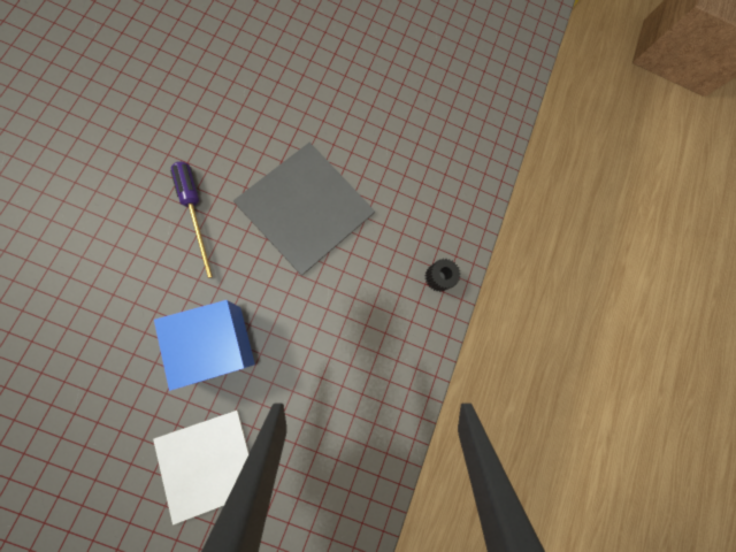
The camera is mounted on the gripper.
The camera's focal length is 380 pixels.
Q1. Quick one: depth of the surface at (526, 244)?
1. 107.6 centimetres
2. 49.5 centimetres
A1. 1. 107.6 centimetres

Q2. What's the camera depth reading for the screwdriver at (189, 200)?
1. 55.6 centimetres
2. 32.9 centimetres
A2. 2. 32.9 centimetres

Q3. I'd like to know how much farther the surface at (687, 228) is than the cube at (204, 343) from where the camera is.
1. 57.9 centimetres
2. 37.9 centimetres
3. 24.7 centimetres
4. 88.6 centimetres
A3. 4. 88.6 centimetres

